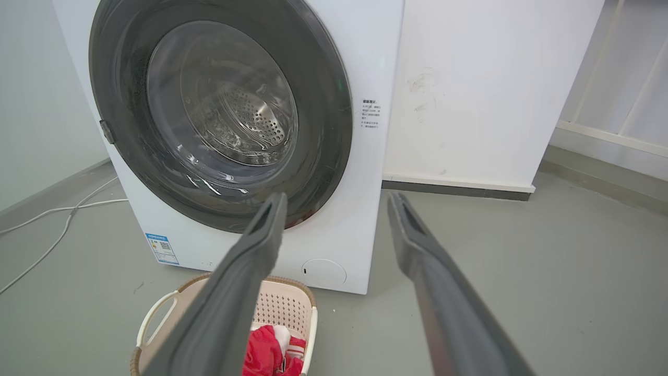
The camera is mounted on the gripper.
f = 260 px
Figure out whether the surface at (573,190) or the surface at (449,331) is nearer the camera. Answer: the surface at (449,331)
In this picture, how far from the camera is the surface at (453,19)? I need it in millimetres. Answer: 823 mm
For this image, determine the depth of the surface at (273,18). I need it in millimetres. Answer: 348 mm
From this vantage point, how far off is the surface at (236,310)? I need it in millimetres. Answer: 67 mm
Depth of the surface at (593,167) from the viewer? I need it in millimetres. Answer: 1265 mm
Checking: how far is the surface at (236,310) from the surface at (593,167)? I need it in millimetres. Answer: 1827 mm
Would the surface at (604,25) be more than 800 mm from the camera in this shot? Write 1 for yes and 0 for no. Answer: 1
